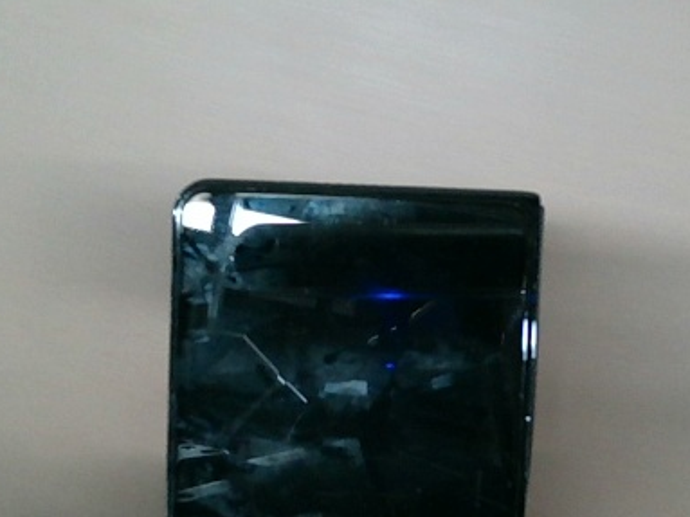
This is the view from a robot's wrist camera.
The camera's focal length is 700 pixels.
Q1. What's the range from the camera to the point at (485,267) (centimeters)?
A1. ~12.6 cm.

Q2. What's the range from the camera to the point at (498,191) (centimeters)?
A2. ~12.8 cm.

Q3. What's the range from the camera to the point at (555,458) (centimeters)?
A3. ~20.2 cm.

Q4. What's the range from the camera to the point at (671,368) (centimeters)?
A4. ~19.4 cm.

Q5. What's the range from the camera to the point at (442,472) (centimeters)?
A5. ~12.7 cm.

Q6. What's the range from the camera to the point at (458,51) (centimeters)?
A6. ~18.7 cm.

